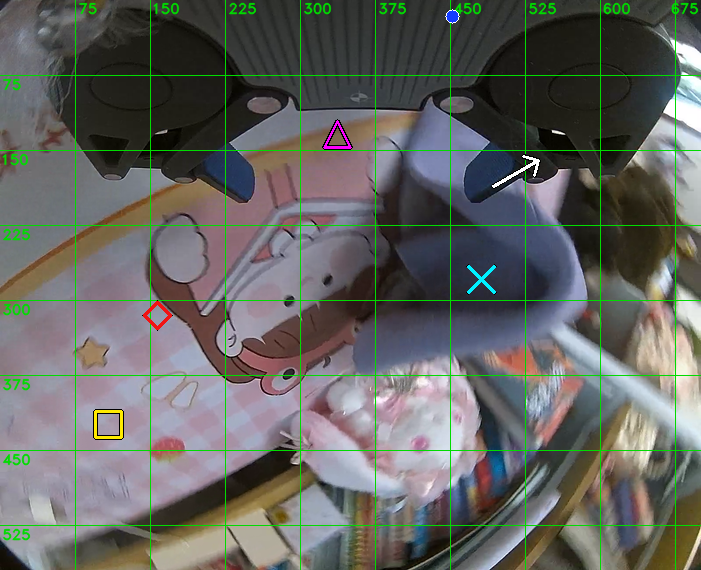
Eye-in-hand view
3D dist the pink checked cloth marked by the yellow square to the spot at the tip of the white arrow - 12.0 inches
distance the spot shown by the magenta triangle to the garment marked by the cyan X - 5.2 inches
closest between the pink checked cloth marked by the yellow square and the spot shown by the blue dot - the spot shown by the blue dot
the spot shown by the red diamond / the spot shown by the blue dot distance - 8.3 inches
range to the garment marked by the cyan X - 7.8 inches
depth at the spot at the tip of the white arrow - 2.9 inches
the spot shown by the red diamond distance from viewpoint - 7.0 inches
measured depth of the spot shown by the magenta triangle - 7.9 inches
